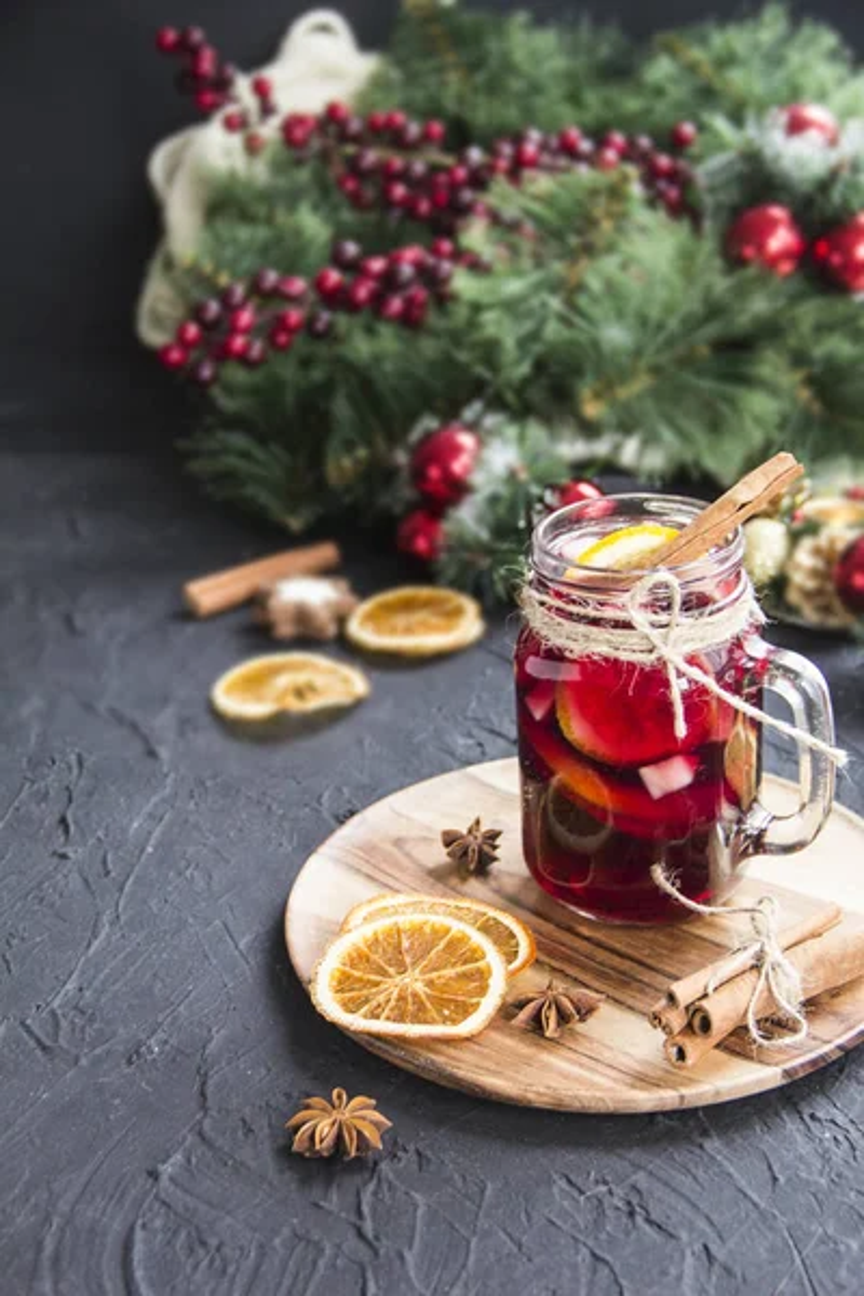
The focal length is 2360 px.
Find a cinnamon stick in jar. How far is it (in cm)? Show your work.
Pixel: (726, 513)
Endpoints: (618, 569), (798, 463)
Size in the image = √((798 − 618)² + (569 − 463)²) = 209 px
True size ≈ 6.5 cm
Depth = focal length × true size / size in the image = 2360 × 6.5 / 209 = 73.4 cm
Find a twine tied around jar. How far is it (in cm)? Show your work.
Pixel: (659, 640)
Endpoints: (525, 588), (845, 752)
Size in the image = √((845 − 525)² + (752 − 588)²) = 360 px
True size ≈ 11.4 cm
Depth = focal length × true size / size in the image = 2360 × 11.4 / 360 = 74.7 cm
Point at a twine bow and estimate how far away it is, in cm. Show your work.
Pixel: (763, 960)
Endpoints: (662, 865), (806, 1035)
Size in the image = √((806 − 662)² + (1035 − 865)²) = 223 px
True size ≈ 7.0 cm
Depth = focal length × true size / size in the image = 2360 × 7.0 / 223 = 74.1 cm
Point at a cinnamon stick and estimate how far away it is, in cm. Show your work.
Pixel: (739, 964)
Endpoints: (653, 1011), (839, 908)
Size in the image = √((839 − 653)² + (1011 − 908)²) = 213 px
True size ≈ 6.6 cm
Depth = focal length × true size / size in the image = 2360 × 6.6 / 213 = 73.1 cm
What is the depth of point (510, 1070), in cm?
72.1
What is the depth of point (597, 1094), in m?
0.709
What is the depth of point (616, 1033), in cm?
73.5
